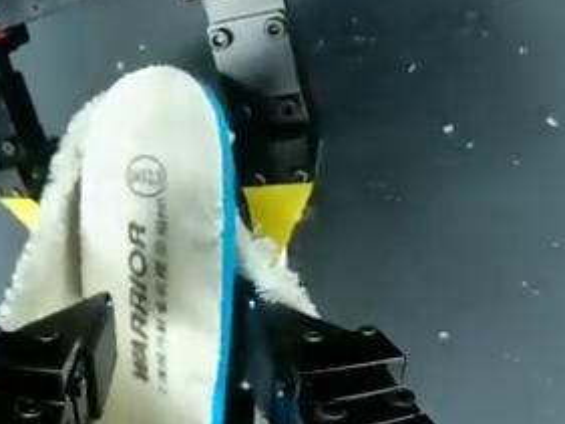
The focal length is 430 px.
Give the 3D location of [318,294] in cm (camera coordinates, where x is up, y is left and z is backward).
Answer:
(-3.1, -1.4, -15.7)

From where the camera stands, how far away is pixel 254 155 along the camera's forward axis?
115 mm

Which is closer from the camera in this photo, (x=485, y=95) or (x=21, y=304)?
(x=21, y=304)

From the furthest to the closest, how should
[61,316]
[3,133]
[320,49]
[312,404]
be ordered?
1. [320,49]
2. [3,133]
3. [61,316]
4. [312,404]

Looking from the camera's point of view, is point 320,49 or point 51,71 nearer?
point 320,49

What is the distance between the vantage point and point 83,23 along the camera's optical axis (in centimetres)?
18.8

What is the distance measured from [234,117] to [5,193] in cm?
9.5

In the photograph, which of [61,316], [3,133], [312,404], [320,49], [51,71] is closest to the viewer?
[312,404]

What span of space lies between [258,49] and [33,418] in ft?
0.317

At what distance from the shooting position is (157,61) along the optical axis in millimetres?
177

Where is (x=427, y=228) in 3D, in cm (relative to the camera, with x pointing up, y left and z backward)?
(-0.7, -5.3, -14.9)

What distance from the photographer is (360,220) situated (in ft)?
0.506

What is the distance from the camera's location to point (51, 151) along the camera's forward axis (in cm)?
14.4

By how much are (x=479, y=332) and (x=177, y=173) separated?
0.121m

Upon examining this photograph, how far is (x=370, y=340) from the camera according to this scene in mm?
90

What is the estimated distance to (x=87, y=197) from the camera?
123 mm

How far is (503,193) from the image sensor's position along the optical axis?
143mm

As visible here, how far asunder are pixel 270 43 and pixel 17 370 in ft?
0.311

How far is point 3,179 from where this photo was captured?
13.1 cm

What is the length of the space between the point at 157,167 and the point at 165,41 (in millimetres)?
91

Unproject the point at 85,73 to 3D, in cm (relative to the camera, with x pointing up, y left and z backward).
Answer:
(6.8, 9.6, -18.5)
